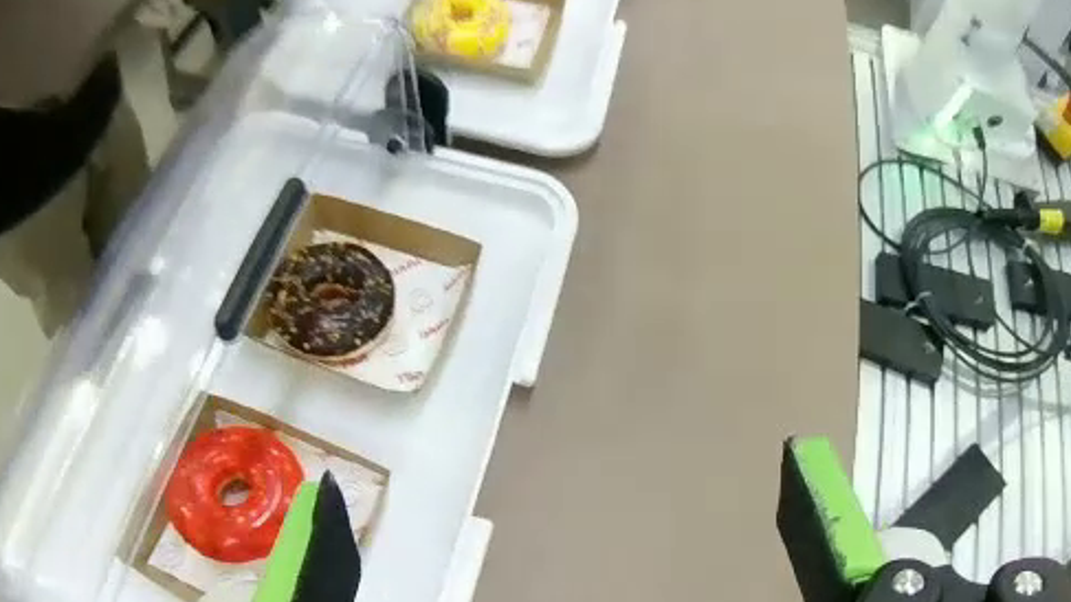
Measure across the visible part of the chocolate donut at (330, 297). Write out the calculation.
Physical size ≈ 8.9 cm
Opposite edges: (286, 343), (373, 256)
Apparent size = √((373 - 286)² + (343 - 256)²) = 123 px
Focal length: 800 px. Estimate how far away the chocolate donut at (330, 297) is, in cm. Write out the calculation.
Distance from the camera = focal length × physical size / apparent size = 800 × 8.9 / 123 = 57.9 cm
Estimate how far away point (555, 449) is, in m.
0.54
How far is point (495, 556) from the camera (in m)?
0.49
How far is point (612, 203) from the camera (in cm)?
65.2
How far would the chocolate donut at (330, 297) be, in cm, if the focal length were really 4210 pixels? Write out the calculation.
Distance from the camera = focal length × physical size / apparent size = 4210 × 8.9 / 123 = 304.6 cm
